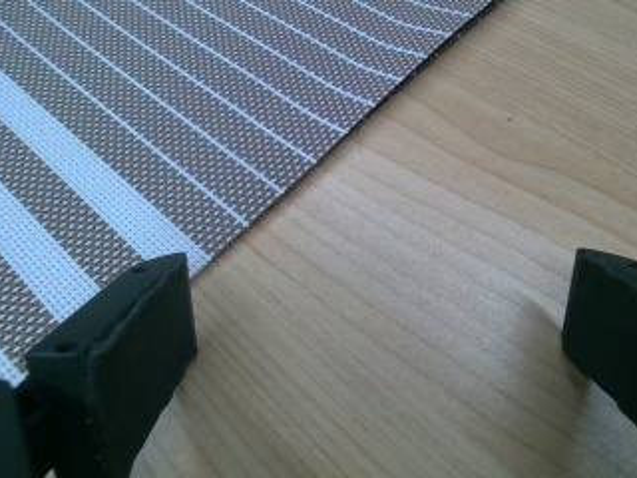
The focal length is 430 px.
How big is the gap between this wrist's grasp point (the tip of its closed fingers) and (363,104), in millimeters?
52

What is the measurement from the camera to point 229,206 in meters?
0.118

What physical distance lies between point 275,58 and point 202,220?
0.062 metres

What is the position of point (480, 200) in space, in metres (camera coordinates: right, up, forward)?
(0.045, 0.011, 0.118)

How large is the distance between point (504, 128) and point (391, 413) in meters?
0.090

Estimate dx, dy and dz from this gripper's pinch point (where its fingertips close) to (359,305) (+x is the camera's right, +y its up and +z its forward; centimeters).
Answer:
(-0.4, -1.0, -0.6)

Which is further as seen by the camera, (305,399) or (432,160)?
(432,160)

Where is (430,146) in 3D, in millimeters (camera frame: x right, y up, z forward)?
(34, 28, 127)

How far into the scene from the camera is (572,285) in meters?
0.081

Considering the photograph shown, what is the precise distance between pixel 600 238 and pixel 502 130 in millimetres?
42

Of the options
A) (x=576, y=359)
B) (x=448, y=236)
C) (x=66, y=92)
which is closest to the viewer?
(x=576, y=359)

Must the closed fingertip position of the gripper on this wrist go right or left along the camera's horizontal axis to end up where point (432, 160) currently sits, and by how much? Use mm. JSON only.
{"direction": "right", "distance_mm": 19}

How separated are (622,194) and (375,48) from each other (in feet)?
0.286

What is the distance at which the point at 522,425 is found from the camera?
0.299ft

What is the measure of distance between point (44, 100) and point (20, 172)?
2.7 cm

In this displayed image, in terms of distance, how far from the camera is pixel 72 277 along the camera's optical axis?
110 mm

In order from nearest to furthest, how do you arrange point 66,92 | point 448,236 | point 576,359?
point 576,359 → point 448,236 → point 66,92

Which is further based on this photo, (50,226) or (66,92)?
(66,92)

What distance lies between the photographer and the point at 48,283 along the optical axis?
0.109 metres

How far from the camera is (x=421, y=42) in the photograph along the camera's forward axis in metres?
0.142

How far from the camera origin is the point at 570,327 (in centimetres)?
8.6

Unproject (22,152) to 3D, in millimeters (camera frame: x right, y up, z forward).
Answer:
(-86, 25, 129)

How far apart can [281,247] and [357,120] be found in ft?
0.152

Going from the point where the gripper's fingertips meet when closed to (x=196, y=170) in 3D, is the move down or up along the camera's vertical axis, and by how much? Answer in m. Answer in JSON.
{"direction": "up", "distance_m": 0.026}

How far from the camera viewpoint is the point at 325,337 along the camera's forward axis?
10.2cm

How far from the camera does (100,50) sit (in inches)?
5.83

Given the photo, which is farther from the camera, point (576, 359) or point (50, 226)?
point (50, 226)
